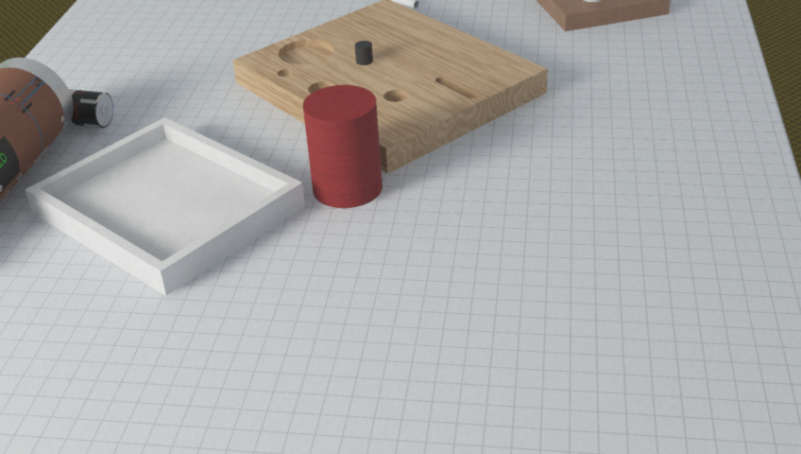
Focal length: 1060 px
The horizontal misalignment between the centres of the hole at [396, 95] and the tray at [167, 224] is 0.180 meters.
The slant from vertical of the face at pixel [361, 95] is 90°.
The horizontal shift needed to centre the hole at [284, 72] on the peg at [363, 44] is 0.061 meters.
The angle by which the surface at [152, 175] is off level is 0°.
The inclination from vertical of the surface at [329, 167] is 0°.
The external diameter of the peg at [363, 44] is 0.013 meters.
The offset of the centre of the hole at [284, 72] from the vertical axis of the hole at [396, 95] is 0.094 meters.
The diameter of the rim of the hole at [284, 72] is 0.011 meters.
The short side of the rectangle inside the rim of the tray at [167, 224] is 0.101 meters.
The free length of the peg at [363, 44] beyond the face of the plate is 0.014 meters.
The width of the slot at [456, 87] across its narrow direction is 0.009 meters.
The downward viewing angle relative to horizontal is 36°.
